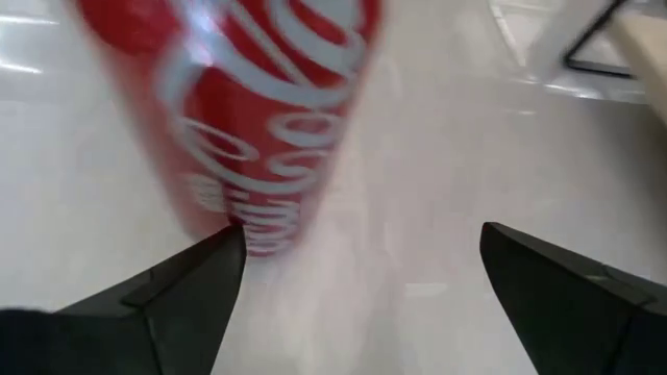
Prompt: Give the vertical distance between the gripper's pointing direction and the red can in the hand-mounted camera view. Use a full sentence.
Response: To bring the jaws onto the red can vertically in the wrist view, the gripper should travel 4.6 centimeters up.

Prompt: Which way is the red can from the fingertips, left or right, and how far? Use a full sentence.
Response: For the fingers to line up with the red can, the hand should shift 3.4 centimeters left.

